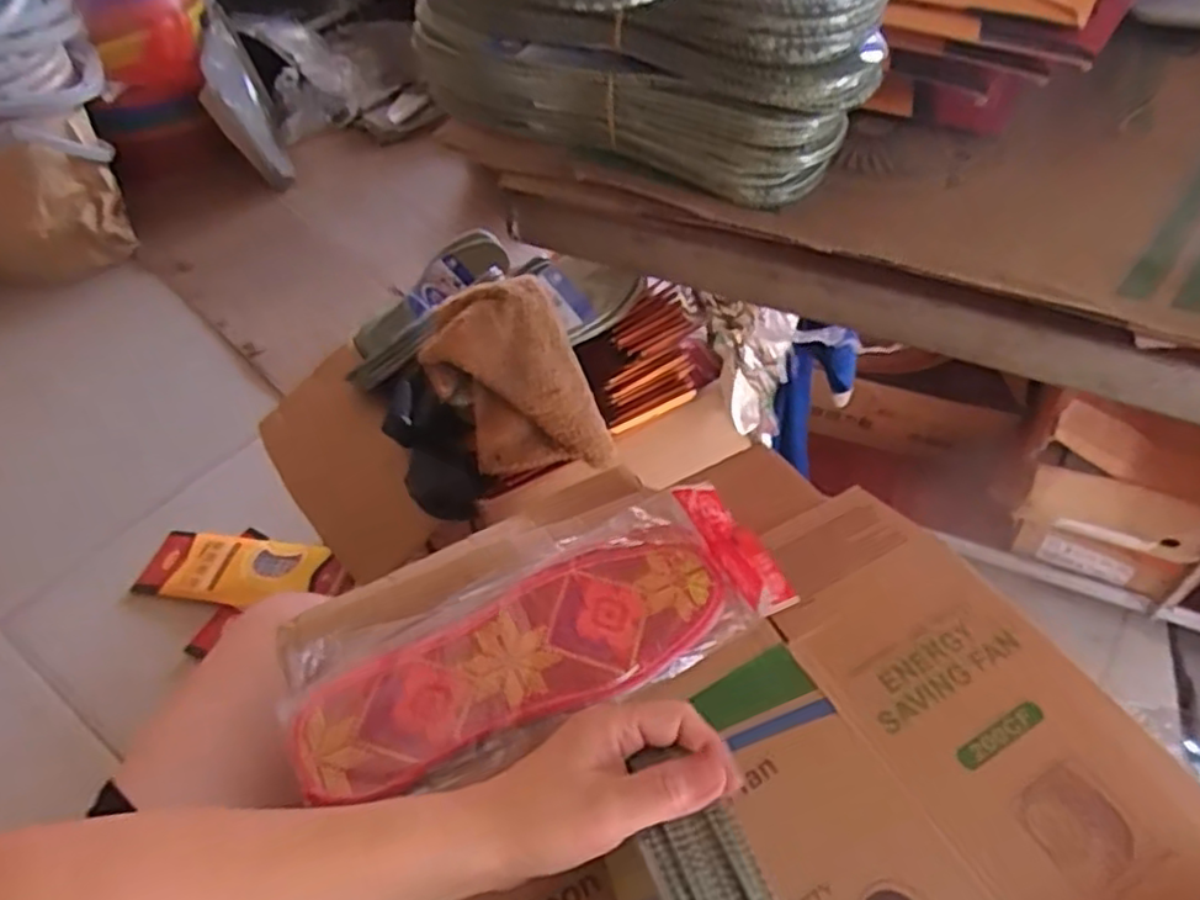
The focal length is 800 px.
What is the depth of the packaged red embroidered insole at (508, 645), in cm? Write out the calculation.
Endpoints: (293, 748), (757, 539)
Physical size: about 30.5 cm
Apparent size = sqrt((757 - 293)^2 + (748 - 539)^2) = 509 px
Distance from the camera = focal length * physical size / apparent size = 800 * 30.5 / 509 = 47.9 cm
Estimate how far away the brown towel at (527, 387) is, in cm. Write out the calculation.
Endpoints: (469, 289), (543, 468)
Physical size: about 18.9 cm
Apparent size = sqrt((543 - 469)^2 + (468 - 289)^2) = 194 px
Distance from the camera = focal length * physical size / apparent size = 800 * 18.9 / 194 = 77.9 cm
